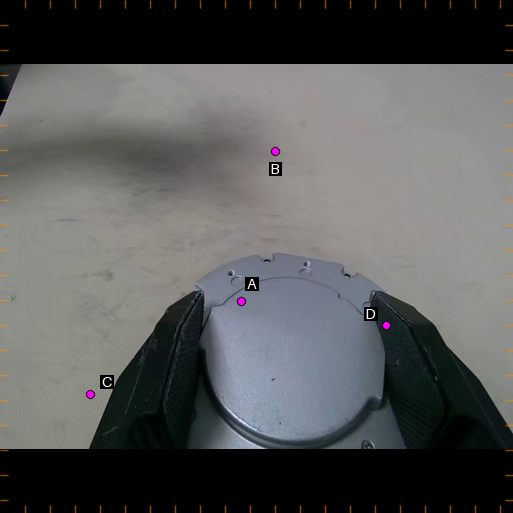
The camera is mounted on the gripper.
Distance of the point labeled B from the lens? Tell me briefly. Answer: 8.6 inches or so.
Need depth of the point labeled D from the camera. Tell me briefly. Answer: 3.6 inches.
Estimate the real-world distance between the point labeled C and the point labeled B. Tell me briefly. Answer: About 6.9 inches apart.
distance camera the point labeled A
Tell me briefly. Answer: Depth: 4.1 inches.
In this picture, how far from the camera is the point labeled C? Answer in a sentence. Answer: That's 4.4 inches.
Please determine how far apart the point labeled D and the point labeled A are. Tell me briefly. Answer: About 1.8 inches, straight-line.
